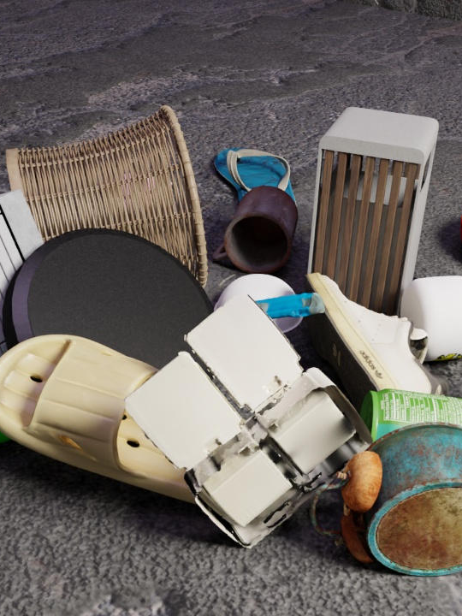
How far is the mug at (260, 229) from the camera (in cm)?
107.6
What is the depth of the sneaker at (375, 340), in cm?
84.8
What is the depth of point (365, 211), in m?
0.88
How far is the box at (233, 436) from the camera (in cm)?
62.5
